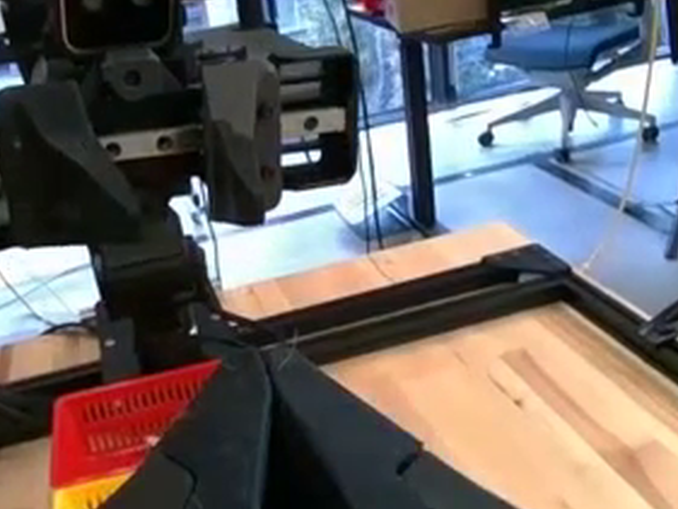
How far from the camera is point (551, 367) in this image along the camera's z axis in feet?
2.215

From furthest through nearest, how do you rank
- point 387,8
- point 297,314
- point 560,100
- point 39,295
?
1. point 560,100
2. point 39,295
3. point 387,8
4. point 297,314

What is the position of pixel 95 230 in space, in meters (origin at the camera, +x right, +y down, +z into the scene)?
(-0.079, -0.008, 0.245)

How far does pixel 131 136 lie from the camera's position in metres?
0.291

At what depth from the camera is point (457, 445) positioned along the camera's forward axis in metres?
0.598

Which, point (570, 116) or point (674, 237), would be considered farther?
point (570, 116)

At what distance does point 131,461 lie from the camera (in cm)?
60.6

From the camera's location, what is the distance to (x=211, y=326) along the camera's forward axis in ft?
2.351

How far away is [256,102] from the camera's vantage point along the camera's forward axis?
0.285 m

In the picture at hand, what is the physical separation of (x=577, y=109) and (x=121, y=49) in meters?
3.615

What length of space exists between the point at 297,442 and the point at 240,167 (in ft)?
0.596

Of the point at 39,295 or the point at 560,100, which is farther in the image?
the point at 560,100

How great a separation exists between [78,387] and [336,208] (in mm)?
2543

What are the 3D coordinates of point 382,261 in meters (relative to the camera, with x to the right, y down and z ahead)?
(0.043, 0.008, 0.875)

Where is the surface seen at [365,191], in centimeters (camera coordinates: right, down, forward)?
(9.4, -26.0, 330.3)

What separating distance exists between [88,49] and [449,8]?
2.179 metres

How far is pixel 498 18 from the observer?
2307 mm

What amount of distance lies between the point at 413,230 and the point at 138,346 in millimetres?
2344

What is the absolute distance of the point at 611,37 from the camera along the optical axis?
10.707 ft

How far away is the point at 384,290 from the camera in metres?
0.787

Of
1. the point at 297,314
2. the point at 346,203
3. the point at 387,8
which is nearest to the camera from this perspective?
the point at 297,314

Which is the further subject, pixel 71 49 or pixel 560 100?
pixel 560 100

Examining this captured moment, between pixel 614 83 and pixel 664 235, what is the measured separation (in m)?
1.117
